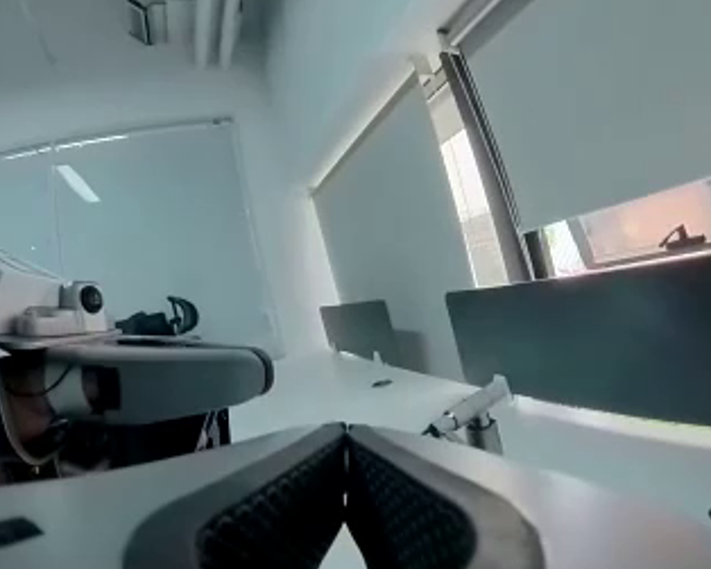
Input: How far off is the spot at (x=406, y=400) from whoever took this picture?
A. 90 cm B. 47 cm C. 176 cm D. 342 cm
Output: A
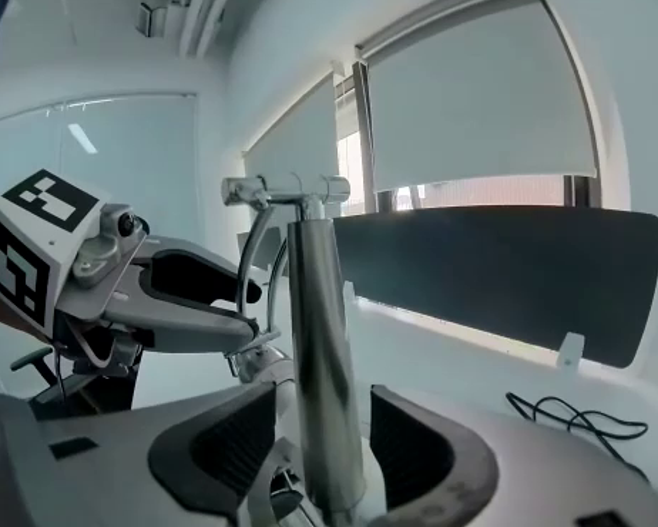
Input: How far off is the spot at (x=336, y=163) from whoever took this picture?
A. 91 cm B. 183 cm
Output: A
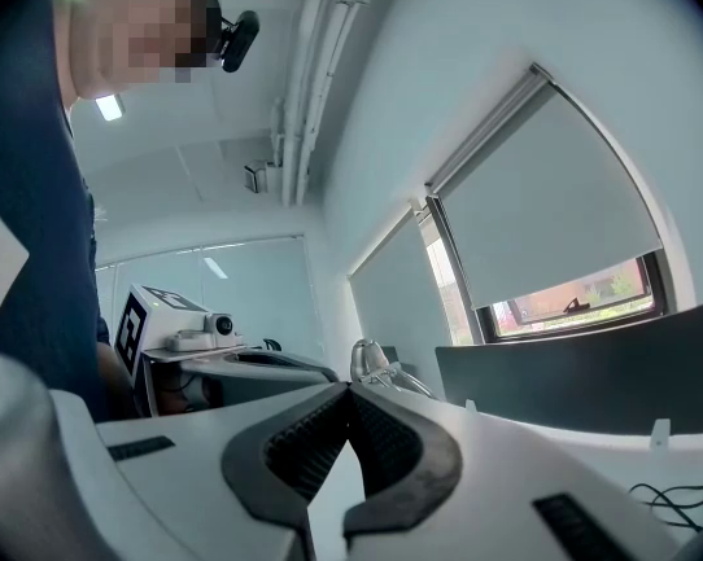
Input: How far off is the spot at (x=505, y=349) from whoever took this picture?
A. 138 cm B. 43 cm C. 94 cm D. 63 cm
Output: B
